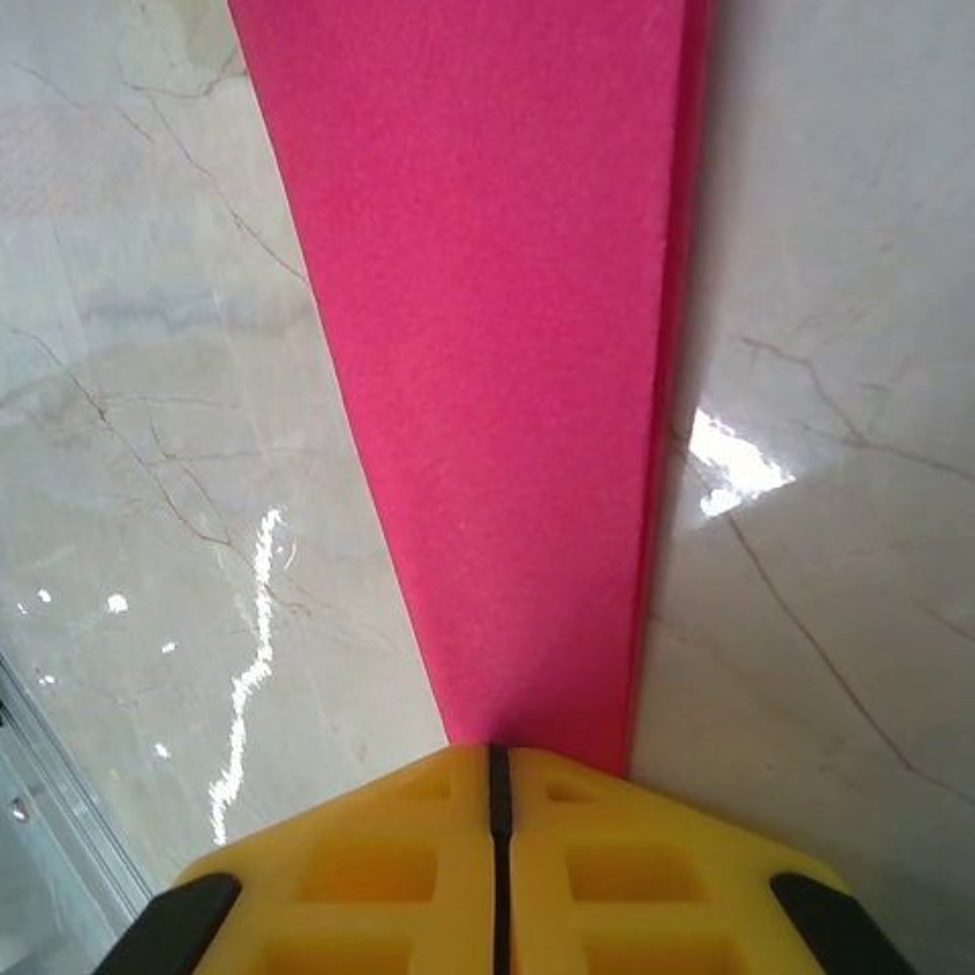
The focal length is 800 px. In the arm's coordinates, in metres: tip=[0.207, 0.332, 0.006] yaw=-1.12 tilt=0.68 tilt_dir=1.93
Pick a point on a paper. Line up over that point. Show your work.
Paper: at (482, 368)
Going straight down, the gripper lands at: (514, 783)
Gap right in the picture: about -0.002 m
Gap up in the picture: about 0.050 m
Picture right, in the arm's axes = (cos(yaw), sin(yaw)) = (cos(-1.12), sin(-1.12)) = (0.436, -0.900)
Picture up, in the arm's axes = (-sin(yaw), cos(yaw)) = (0.900, 0.436)
Move = gap right * picture right + gap up * picture up = -0.002 * (0.436, -0.900) + 0.050 * (0.900, 0.436) = (0.044, 0.024) m
Target = tip + move = (0.207, 0.332) + (0.044, 0.024) = (0.251, 0.356) m
Length of the move = sqrt(0.044^2 + 0.024^2) = 0.050 m
Lined up already (within 0.02 m)? 0.050 >= 0.02, so no
